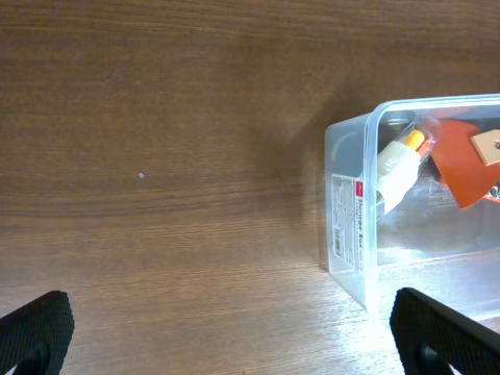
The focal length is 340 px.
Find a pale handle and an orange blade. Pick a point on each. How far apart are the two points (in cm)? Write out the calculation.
Pale handle: pixel (498, 144), depth ≈ 35.6 cm
Orange blade: pixel (470, 177), depth ≈ 34.4 cm
Difference in the image plane ≈ 5.3 cm
Depth difference = 35.6 - 34.4 = 1.2 cm
Distance = sqrt(difference in the image plane^2 + depth difference^2) = sqrt(5.3^2 + 1.2^2) = 5.4 cm
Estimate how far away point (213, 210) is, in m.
0.33
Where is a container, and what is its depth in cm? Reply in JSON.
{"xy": [479, 255], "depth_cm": 40.2}
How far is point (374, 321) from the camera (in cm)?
26.7
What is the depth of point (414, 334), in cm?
8.5
